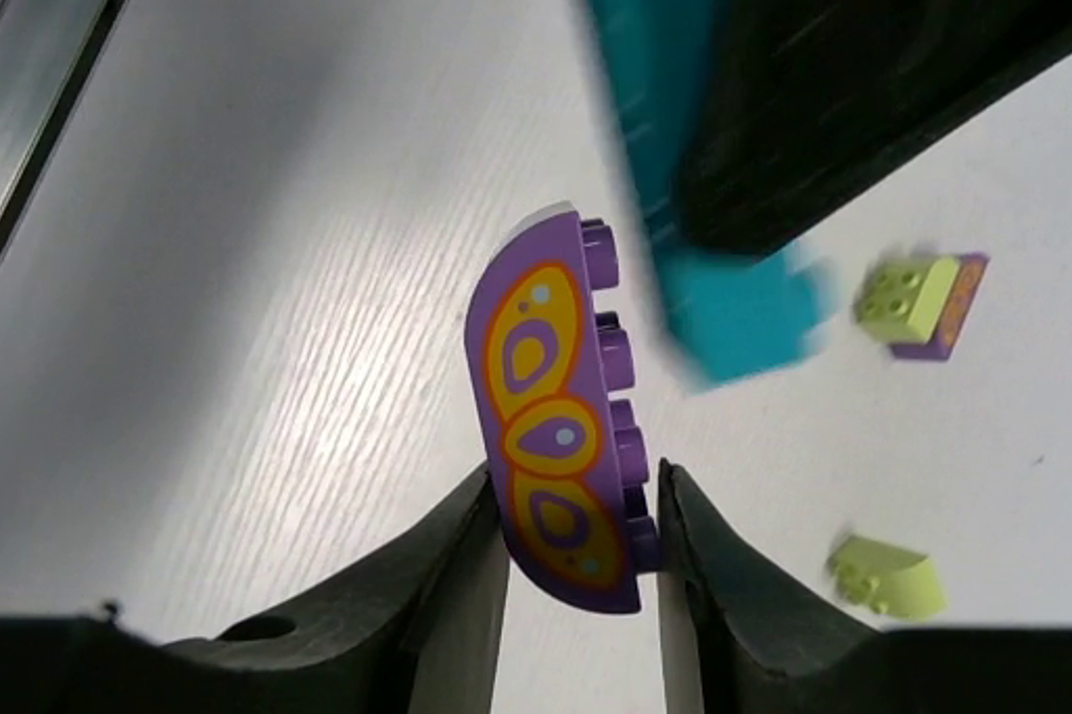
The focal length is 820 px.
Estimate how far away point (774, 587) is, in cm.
9.2
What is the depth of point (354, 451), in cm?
29.0
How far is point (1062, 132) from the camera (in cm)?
51.1
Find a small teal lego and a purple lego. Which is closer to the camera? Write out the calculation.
Small teal lego: pixel (740, 316), depth ≈ 11.8 cm
Purple lego: pixel (937, 349), depth ≈ 41.6 cm
Compare the depths: 11.8 < 41.6
Answer: small teal lego
